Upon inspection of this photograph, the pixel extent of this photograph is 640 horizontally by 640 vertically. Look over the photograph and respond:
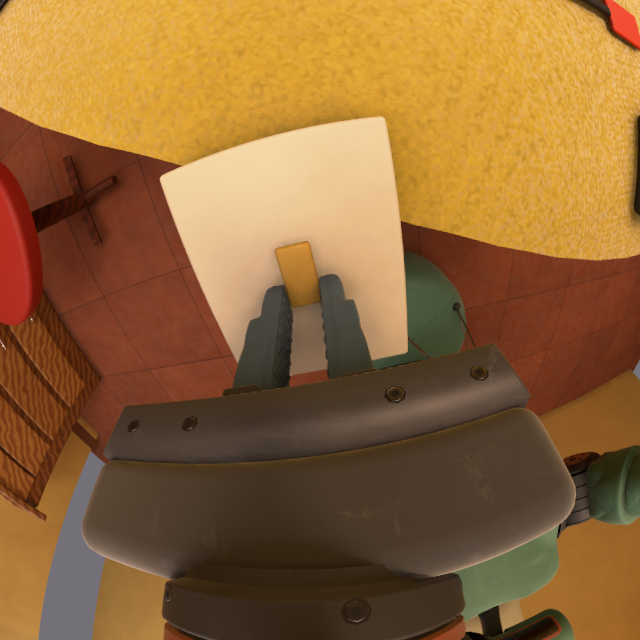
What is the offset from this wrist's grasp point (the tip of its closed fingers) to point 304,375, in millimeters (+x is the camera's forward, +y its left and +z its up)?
(1072, 60, -257)

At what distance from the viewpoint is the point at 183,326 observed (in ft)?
3.444

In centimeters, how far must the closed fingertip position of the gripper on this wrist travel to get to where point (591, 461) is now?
58.4

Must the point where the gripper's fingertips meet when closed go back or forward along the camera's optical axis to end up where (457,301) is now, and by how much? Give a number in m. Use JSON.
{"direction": "forward", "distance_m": 0.646}

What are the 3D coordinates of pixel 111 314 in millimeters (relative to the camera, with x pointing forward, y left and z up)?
(996, 906, 24)

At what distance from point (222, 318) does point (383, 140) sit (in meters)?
0.128

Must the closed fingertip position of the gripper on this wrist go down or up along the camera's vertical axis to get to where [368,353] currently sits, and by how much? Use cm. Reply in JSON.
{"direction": "down", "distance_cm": 2.4}

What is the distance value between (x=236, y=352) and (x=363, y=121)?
14.8 centimetres

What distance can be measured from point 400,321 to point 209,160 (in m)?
0.136

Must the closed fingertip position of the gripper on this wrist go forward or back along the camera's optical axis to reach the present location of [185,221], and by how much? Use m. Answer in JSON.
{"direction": "back", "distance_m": 0.027}

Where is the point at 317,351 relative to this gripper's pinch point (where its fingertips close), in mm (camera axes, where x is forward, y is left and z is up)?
(23, -6, -32)

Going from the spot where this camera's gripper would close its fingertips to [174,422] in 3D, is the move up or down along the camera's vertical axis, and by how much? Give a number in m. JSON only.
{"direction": "down", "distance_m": 0.040}

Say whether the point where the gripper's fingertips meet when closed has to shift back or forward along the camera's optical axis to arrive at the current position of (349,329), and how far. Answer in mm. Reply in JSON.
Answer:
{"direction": "back", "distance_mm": 50}

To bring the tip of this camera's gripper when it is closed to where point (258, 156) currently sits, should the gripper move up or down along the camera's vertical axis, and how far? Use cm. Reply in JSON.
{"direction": "up", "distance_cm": 6.1}

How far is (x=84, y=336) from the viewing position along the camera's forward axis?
1054 mm

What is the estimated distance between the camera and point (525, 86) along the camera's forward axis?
0.098m

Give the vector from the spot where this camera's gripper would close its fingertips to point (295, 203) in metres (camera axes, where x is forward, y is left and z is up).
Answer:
(-0.028, 0.004, 0.042)

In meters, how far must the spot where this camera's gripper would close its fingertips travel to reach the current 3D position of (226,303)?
0.045

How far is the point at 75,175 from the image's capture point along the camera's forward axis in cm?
61.6

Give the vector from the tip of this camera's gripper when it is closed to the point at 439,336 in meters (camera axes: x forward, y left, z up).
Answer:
(0.701, -0.392, -0.066)
